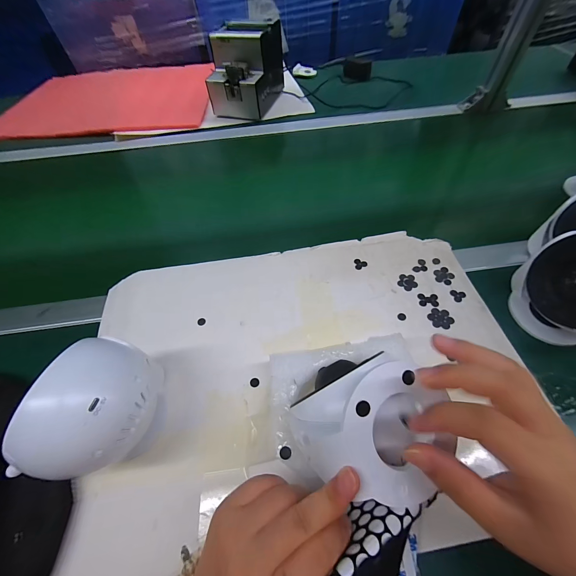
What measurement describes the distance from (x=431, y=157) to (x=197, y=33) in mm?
1067

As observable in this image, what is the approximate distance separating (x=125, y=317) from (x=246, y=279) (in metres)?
0.164

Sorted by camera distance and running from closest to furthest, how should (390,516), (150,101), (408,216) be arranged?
(390,516) → (150,101) → (408,216)

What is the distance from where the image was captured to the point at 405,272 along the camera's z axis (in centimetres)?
39.2

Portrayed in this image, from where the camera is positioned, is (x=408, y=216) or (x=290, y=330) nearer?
(x=290, y=330)

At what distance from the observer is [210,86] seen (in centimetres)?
64.6

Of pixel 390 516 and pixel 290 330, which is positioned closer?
pixel 390 516

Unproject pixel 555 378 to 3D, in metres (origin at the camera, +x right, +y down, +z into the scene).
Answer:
(0.300, 0.101, 0.313)

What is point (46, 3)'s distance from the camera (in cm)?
74.1

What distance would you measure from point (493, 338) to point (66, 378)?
1.404 ft

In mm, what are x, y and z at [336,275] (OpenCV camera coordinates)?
(68, -18, 394)

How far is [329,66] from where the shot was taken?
2.768 ft

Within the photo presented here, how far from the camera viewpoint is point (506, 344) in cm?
33.0

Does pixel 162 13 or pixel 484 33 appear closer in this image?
pixel 162 13

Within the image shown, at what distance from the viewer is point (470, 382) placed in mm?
150

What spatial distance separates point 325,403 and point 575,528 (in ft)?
0.428

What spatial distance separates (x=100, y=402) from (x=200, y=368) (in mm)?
128

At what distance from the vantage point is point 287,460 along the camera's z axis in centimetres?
24.3

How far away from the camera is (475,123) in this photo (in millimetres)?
720

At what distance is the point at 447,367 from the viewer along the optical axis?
0.515 feet

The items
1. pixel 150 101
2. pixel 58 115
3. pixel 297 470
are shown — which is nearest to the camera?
pixel 297 470

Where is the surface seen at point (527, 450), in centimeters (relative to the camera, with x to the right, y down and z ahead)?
(11.6, 7.8, 13.4)

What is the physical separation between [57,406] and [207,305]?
19.7 centimetres
